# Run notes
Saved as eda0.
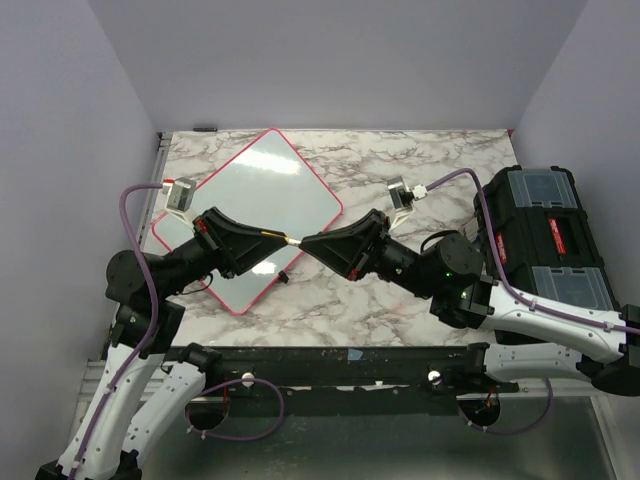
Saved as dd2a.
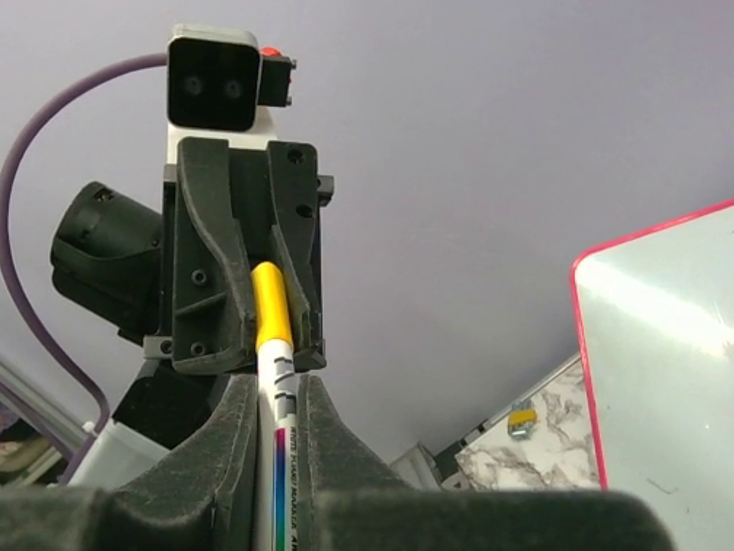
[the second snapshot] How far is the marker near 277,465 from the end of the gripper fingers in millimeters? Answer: Distance is 35 millimetres.
